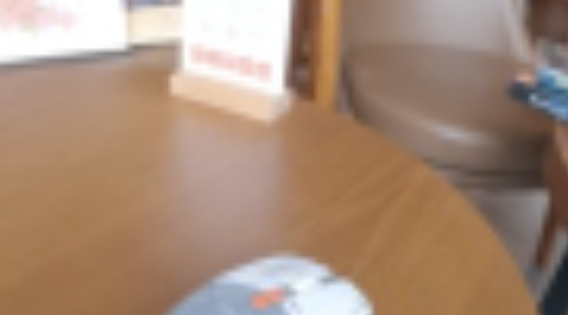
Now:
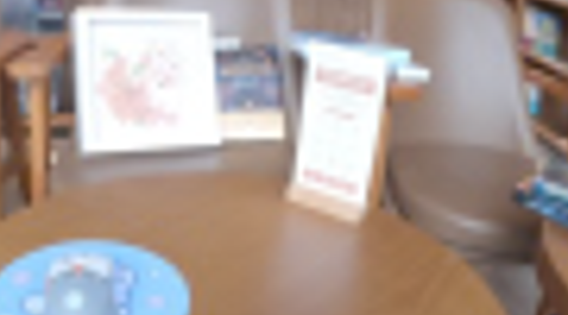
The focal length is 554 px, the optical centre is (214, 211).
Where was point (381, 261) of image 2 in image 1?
[304, 176]
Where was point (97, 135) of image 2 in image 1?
out of view
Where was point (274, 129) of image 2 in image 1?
hidden
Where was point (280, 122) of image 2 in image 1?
hidden
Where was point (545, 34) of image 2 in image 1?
out of view
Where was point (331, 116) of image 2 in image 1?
out of view
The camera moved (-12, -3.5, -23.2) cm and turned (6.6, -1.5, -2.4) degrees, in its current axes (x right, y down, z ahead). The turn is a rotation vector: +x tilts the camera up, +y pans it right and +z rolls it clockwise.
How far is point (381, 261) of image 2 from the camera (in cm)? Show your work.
Match in image 1: (304, 176)
Lens distortion: too large to triangulate
Estimated depth ≈ 62.0 cm
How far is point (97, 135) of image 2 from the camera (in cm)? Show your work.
Match in image 1: out of view, so can't triangulate
Estimated depth ≈ 104.0 cm
